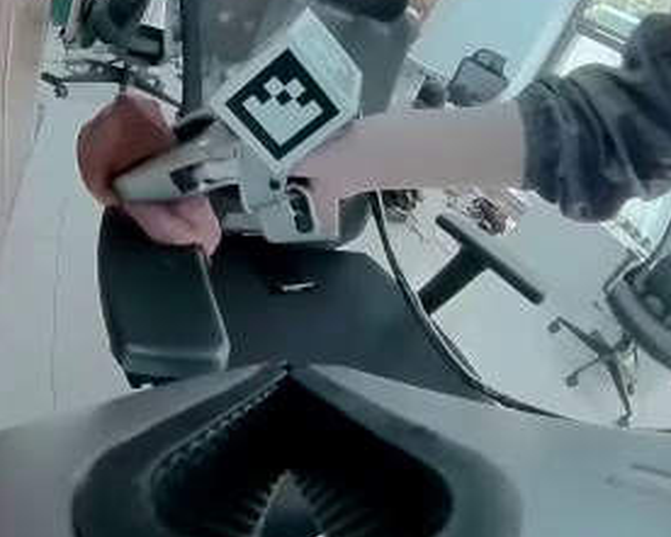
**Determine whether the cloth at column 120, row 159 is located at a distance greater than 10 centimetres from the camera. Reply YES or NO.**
YES

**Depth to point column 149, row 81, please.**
1.649 metres or so.

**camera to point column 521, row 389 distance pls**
1.485 metres from the camera.

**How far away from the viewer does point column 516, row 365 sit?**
Somewhere near 1.586 metres.

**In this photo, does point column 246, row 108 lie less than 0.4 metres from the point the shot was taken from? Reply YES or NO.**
YES

